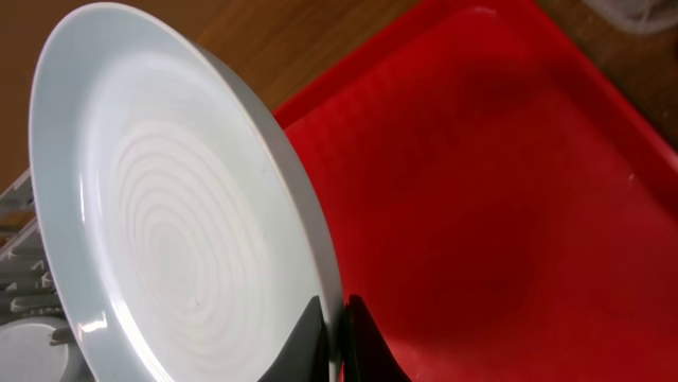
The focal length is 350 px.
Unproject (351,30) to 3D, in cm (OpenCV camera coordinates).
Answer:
(1.0, -14.7, 31.1)

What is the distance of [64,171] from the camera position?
5.67 inches

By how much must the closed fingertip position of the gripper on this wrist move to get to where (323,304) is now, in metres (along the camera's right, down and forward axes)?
(-0.003, -0.007, -0.013)

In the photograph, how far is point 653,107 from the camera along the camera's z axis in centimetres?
20.3

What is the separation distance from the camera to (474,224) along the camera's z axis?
0.774 ft

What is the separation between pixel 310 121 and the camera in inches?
12.19

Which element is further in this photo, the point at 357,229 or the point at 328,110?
the point at 328,110

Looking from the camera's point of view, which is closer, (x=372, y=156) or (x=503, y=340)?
(x=503, y=340)

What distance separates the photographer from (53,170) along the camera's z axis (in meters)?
0.143

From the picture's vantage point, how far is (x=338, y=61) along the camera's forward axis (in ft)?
1.021

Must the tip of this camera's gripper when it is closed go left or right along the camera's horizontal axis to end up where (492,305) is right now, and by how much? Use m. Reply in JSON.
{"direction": "right", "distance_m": 0.100}

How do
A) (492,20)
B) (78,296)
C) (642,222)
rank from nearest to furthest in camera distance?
1. (78,296)
2. (642,222)
3. (492,20)

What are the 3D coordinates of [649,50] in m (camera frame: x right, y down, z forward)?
(0.190, -0.087, 0.209)

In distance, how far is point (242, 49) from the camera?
369 millimetres

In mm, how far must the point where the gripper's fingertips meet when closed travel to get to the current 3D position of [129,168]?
96

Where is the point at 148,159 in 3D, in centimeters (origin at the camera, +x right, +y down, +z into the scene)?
(-6.8, -1.1, 12.2)

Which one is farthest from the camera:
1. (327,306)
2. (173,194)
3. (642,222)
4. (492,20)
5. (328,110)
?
(328,110)

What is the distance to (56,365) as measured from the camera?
286 millimetres

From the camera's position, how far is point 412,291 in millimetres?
246

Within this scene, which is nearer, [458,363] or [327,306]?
[327,306]

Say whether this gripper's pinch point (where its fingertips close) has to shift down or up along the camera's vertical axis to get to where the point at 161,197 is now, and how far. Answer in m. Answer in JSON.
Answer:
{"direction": "up", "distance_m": 0.032}

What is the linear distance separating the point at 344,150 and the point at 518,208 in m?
0.138

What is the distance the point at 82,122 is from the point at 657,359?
0.301 meters

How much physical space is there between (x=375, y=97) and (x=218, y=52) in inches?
8.19

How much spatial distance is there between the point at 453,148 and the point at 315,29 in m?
0.183

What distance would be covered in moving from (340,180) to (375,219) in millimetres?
45

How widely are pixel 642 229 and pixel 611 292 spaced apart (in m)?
0.040
